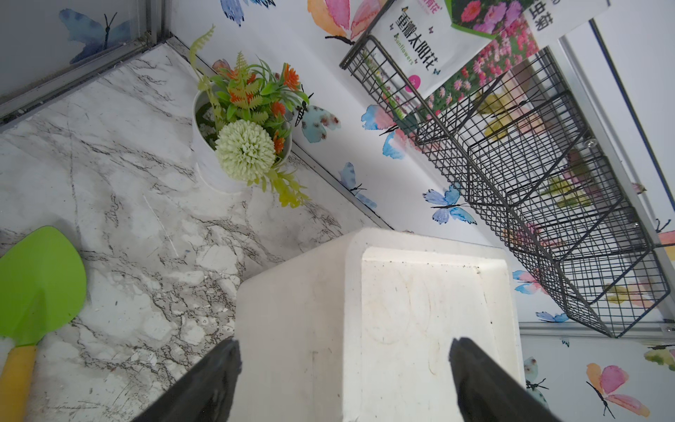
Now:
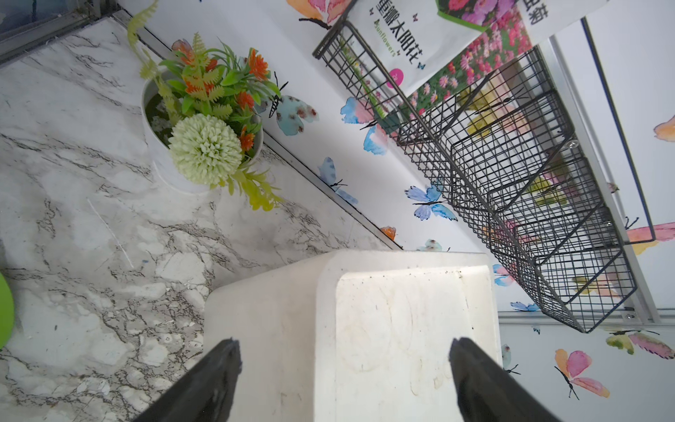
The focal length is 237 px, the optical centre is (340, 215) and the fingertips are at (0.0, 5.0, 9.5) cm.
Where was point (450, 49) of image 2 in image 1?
[463, 55]
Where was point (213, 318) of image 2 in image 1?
[244, 304]
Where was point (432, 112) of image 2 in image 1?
[447, 113]
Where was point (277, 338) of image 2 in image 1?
[308, 305]
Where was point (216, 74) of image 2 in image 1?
[256, 85]
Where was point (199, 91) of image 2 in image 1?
[241, 100]
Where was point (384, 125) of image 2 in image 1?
[402, 126]
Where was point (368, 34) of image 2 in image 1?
[389, 46]
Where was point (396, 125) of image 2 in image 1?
[413, 125]
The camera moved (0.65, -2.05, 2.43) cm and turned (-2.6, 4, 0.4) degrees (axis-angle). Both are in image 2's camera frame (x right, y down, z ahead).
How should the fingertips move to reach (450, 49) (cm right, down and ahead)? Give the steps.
Match in image 1: (463, 55)
Lens distortion: small
Corrected for the turn = (463, 55) rotated by (2.6, -4, -0.4) degrees = (445, 44)
Disparity in x = 445 − 450 = -5 px, too small to triangulate
Depth by eye ≈ 19.7 cm
Right of the camera ≈ 9.2 cm
Down from the camera ≈ -13.0 cm
Offset = (right, down, depth) − fingertips = (9.2, -13.0, 19.7) − (0.0, 5.0, 9.5) = (9.2, -18.0, 10.2) cm
Would the fingertips close on that exact spot? no
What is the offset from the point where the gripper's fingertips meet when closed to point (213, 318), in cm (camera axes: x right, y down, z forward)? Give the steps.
Match in image 1: (244, 304)
Lens distortion: small
Corrected for the turn = (244, 304) rotated by (2.6, -4, -0.4) degrees = (227, 295)
Disparity in y = 295 − 318 = -23 px
Pixels from centre = 295 − 215 = 80 px
Depth = (focal length × move down − pixels from centre × move ahead) ÷ disparity = (237 × (-2.05) − 80 × 2.43) ÷ (-23) = (-485.85 − 194.4) ÷ (-23) = -680.25 ÷ (-23) = 29.6 cm
Right of the camera ≈ -15.9 cm
Down from the camera ≈ 12.1 cm
Offset = (right, down, depth) − fingertips = (-15.9, 12.1, 29.6) − (0.0, 5.0, 9.5) = (-15.9, 7.1, 20.1) cm
Would the fingertips close on that exact spot? no
